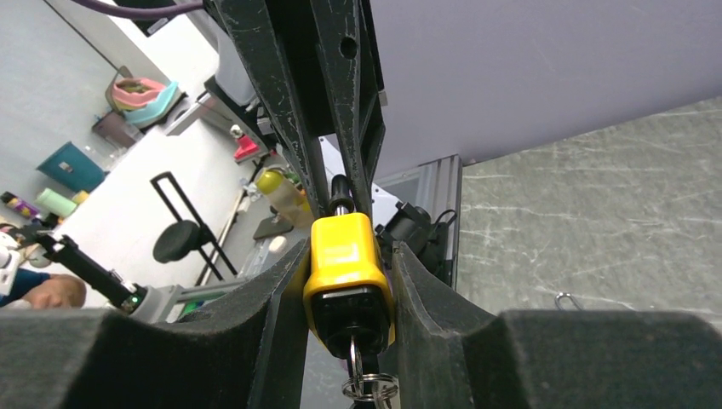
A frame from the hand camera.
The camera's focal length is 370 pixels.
Please identify which of point 42,101 and point 544,64 is nearest the camera.
point 544,64
Of point 48,103 and point 399,158, which sits deeper in the scene?
point 48,103
camera to point 324,250 distance pls
I need it in centimeters.
12.8
From the camera's point of view, how much farther is point 82,135 than point 480,288 in centimeters?
191.2
Length of the straight line joining point 324,250 and point 82,135 in centimeters?
307.2
Distance between point 42,101 and point 48,103 please
I need it in centimeters.
3.5
